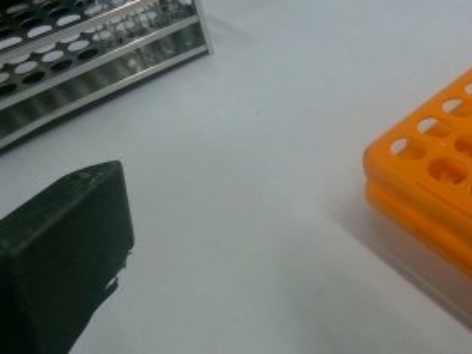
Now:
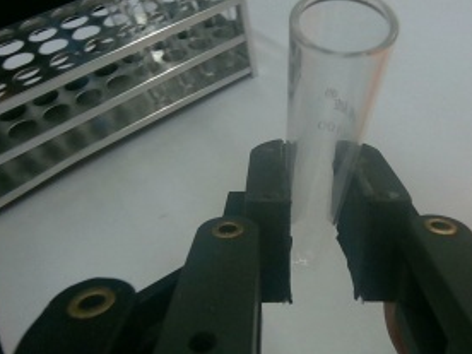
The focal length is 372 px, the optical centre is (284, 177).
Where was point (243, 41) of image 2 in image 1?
[197, 21]
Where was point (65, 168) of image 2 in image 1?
[43, 128]
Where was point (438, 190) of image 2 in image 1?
[349, 130]
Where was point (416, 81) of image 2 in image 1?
[347, 51]
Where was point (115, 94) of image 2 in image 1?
[83, 63]
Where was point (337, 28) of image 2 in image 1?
out of view
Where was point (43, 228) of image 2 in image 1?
[20, 171]
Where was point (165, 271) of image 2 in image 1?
hidden
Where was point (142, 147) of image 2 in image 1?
[109, 110]
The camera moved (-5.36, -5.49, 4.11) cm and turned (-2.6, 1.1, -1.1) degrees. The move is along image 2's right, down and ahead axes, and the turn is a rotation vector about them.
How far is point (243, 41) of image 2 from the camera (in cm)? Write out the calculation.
In image 1: (197, 21)
Lens distortion: small
Without the rotation = (197, 21) rotated by (2.6, -1.1, 1.1) degrees = (191, -2)
Shift in x = 191 - 243 = -52 px
Pixels from centre = 191 - 284 = -93 px
Depth = (focal length * move right - pixels from centre * move ahead) / shift = (372 * (-5.36) - (-93) * 4.11) / (-52) = (-1993.92 - (-382.23)) / (-52) = -1611.69 / (-52) = 31.0 cm
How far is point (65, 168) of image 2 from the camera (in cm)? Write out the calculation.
In image 1: (43, 128)
Lens distortion: small
Without the rotation = (43, 128) rotated by (2.6, -1.1, 1.1) degrees = (32, 105)
Shift in y = 105 - 168 = -63 px
Pixels from centre = 105 - 177 = -72 px
Depth = (focal length * move down - pixels from centre * move ahead) / shift = (372 * (-5.49) - (-72) * 4.11) / (-63) = (-2042.28 - (-295.92)) / (-63) = -1746.36 / (-63) = 27.7 cm
